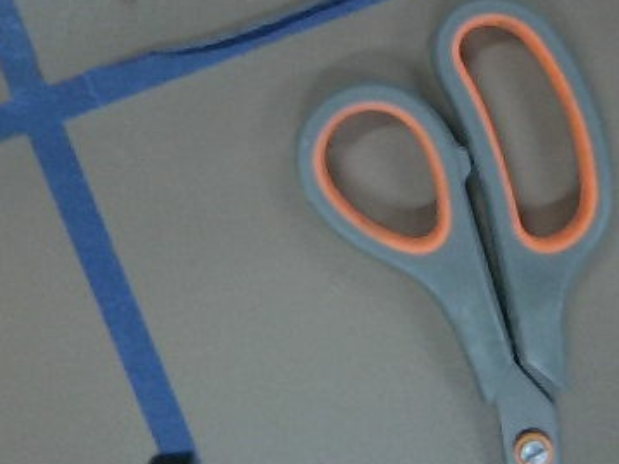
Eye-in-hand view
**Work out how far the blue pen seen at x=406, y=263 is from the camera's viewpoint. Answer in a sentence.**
I don't see any blue pen in this image.

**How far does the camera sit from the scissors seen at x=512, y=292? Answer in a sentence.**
The estimated depth of the scissors seen at x=512, y=292 from the camera is 0.208 metres.

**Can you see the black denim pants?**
No.

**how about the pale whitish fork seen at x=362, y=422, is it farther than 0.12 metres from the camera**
I'd need a view that shows the pale whitish fork, and this one doesn't.

